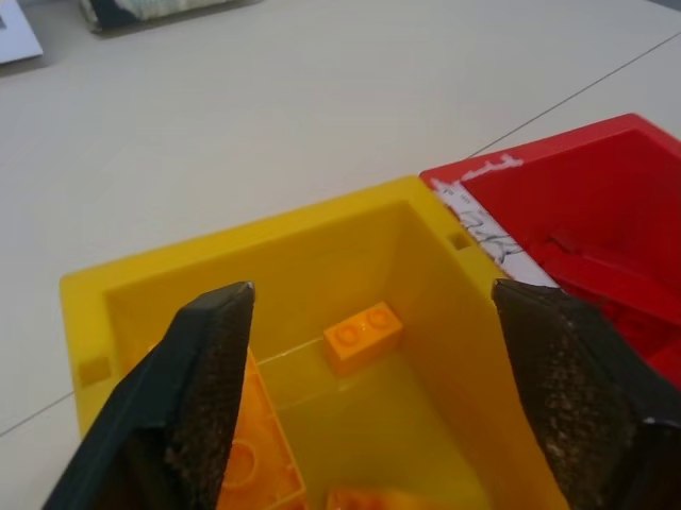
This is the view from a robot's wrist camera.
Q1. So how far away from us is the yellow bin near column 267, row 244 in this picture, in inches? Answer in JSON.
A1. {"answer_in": 5.2}

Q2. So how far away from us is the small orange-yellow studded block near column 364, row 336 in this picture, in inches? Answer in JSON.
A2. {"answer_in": 6.9}

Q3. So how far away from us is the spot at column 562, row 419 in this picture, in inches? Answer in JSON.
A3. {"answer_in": 2.9}

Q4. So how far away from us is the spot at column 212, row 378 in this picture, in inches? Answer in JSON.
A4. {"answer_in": 2.8}

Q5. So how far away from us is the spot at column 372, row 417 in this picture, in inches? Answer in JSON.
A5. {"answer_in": 6.8}

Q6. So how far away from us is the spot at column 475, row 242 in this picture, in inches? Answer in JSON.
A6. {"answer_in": 5.3}

